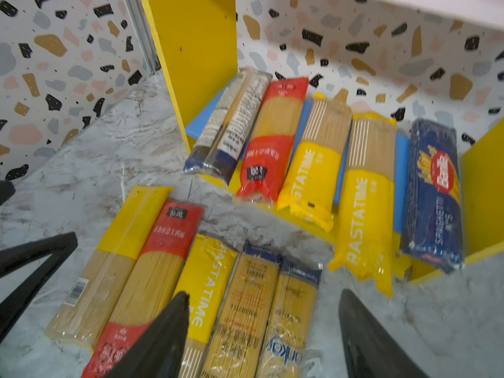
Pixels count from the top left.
Gripper aimed at the red pack @ [266, 162], within 2.4 cm? (yes/no)
no
Measured only along the gripper's pointing direction, how far away from the fingertips is the red pack @ [266, 162]?
25.2 cm
Teleop check — nudging the hand 10 cm forward, would it still be short of the dark blue pack @ [432, 234]? (yes/no)
yes
Should the hand be moved left or right to match up with the dark blue pack @ [432, 234]?
right
